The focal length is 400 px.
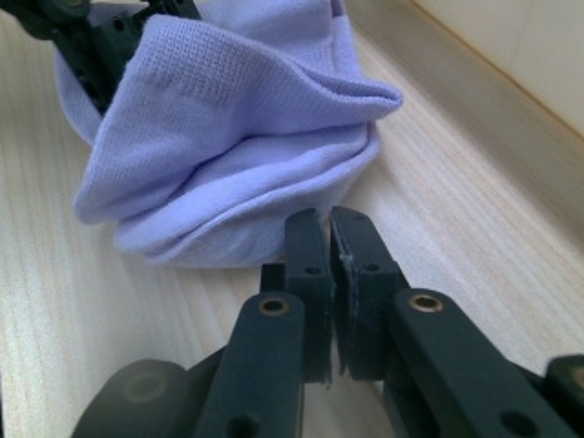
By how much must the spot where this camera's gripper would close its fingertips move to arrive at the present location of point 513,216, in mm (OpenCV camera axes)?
(55, -7, 1)

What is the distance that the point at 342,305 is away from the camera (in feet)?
0.242

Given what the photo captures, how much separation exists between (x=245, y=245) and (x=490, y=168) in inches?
3.12

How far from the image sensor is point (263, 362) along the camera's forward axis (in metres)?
0.052

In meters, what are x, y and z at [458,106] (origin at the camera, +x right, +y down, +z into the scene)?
(0.057, -0.038, 0.135)

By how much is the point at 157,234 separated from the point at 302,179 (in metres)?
0.040

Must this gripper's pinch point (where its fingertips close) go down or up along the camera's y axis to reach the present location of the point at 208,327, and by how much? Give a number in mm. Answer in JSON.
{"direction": "down", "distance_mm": 24}

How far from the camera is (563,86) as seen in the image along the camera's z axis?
0.116 m

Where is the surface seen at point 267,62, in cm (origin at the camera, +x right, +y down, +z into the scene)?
(-0.6, -3.7, 9.3)

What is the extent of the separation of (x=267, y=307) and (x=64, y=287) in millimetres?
87

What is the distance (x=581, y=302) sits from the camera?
0.327ft

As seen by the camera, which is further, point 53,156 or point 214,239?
point 53,156

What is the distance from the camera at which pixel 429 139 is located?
0.427 feet

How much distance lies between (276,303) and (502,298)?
0.069 metres

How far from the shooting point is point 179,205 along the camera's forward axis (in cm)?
10.2

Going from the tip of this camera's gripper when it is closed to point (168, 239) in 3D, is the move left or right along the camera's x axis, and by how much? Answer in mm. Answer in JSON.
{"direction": "left", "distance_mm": 39}

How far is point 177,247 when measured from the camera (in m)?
0.102

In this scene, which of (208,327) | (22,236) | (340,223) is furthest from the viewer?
(22,236)

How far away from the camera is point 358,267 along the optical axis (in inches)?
2.71

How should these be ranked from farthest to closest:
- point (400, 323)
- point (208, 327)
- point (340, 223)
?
point (208, 327) > point (340, 223) > point (400, 323)

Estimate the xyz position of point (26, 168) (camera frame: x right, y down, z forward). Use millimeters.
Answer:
(-100, -19, 148)

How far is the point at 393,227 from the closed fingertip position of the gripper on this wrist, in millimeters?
22

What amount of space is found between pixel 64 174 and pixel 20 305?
0.161 ft

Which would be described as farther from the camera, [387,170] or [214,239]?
[387,170]

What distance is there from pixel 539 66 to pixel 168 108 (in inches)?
4.32

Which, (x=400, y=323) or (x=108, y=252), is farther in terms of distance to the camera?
(x=108, y=252)

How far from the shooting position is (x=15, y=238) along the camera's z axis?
0.435 ft
